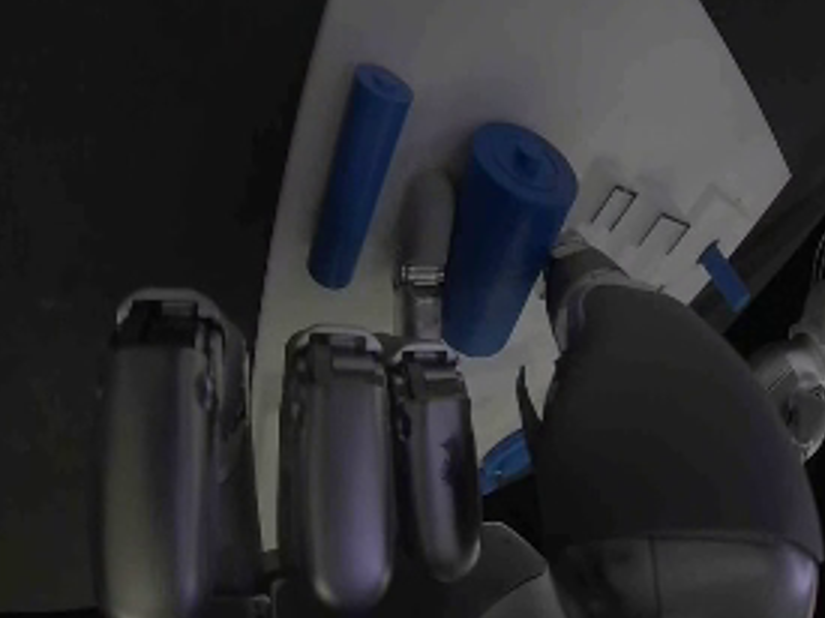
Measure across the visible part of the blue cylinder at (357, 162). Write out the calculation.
True size ≈ 5.0 cm
Edges: (318, 280), (387, 73)
Size in pixels = √((387 − 318)² + (280 − 73)²) = 218 px
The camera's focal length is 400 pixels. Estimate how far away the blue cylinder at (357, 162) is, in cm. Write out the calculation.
Depth = focal length × true size ÷ size in pixels = 400 × 5.0 ÷ 218 = 9.2 cm
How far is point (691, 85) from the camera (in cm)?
14.8
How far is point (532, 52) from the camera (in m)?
0.105
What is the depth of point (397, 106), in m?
0.087
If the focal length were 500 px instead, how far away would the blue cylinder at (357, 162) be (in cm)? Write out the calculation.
Depth = focal length × true size ÷ size in pixels = 500 × 5.0 ÷ 218 = 11.5 cm
